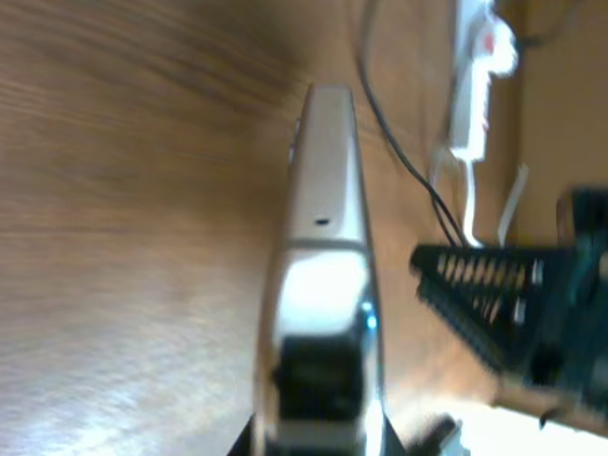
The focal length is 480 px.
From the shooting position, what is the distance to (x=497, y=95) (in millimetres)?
732

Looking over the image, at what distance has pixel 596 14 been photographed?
2.712ft

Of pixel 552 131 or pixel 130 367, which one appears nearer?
pixel 130 367

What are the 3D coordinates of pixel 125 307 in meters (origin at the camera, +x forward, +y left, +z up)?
(0.222, 0.081, -0.036)

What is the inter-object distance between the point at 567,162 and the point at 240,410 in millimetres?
790

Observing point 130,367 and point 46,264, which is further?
point 130,367

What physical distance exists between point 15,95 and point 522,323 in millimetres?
235

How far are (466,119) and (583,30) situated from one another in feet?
1.583

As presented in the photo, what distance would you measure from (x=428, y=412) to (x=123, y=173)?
47.6cm

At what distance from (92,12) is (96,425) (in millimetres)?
176

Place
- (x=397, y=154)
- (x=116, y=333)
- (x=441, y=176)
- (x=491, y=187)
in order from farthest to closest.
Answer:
(x=491, y=187) → (x=441, y=176) → (x=397, y=154) → (x=116, y=333)

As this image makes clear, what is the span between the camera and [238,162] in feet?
0.904

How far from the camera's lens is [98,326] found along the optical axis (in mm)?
212

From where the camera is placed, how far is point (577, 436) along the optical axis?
811 mm

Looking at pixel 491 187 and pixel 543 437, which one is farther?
pixel 543 437

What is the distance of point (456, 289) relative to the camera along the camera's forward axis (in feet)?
0.809

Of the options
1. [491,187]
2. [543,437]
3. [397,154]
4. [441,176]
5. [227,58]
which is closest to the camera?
[227,58]

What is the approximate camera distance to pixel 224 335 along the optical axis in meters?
0.274

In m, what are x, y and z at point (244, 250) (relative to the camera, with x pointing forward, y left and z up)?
(0.284, 0.034, -0.013)

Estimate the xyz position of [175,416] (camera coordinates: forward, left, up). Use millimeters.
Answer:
(249, 66, -97)

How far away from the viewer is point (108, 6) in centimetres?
20.7

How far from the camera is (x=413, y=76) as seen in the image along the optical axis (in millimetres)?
466

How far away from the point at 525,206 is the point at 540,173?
66 millimetres
